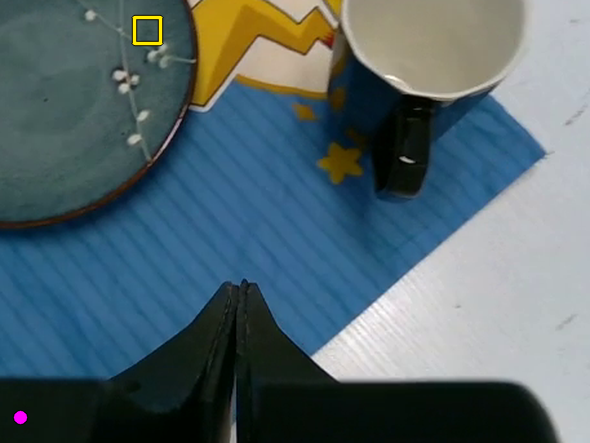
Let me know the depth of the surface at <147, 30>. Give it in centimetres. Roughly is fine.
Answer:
32 cm.
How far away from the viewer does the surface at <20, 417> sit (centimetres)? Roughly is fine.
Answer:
3 cm.
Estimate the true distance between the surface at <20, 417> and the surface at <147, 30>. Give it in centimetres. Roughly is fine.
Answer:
33 cm.
